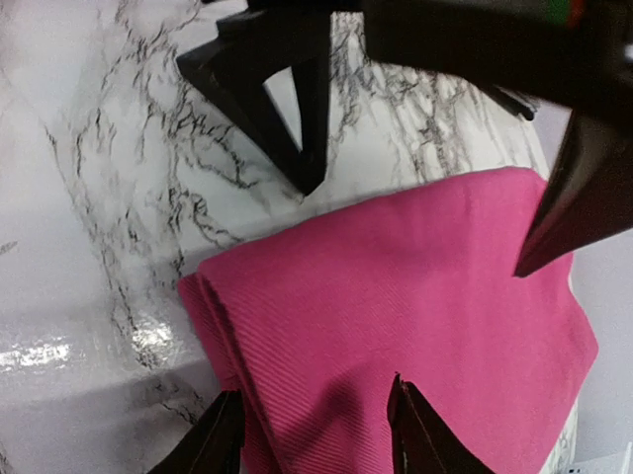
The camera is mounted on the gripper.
* **measured depth of point (24, 310):** 0.086 m.
* **shallower of point (226, 331) and point (253, 169):** Point (226, 331).
* **point (305, 211) observed depth:** 0.158 m.
* **point (219, 189) vs point (443, 448) closest:** Point (443, 448).
* **sensor-to-point (60, 96) distance:** 0.104 m.
* **Euclidean point (443, 448)–point (24, 310):** 0.131 m.
* **point (219, 189) / point (253, 169) distance:** 0.019 m.
